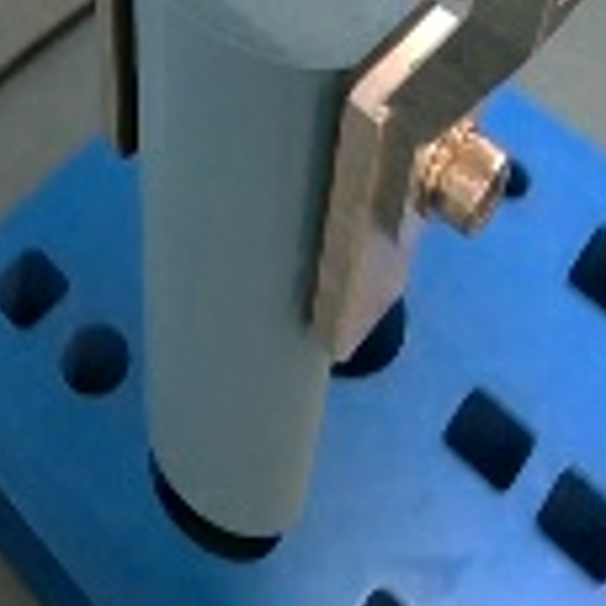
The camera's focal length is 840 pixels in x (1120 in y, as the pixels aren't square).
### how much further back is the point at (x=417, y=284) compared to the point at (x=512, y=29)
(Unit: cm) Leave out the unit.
18.0

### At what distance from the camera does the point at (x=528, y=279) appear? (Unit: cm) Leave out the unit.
29.9

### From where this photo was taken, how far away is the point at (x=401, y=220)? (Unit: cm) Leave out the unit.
12.6

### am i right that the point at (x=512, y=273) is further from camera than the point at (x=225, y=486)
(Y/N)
Y.

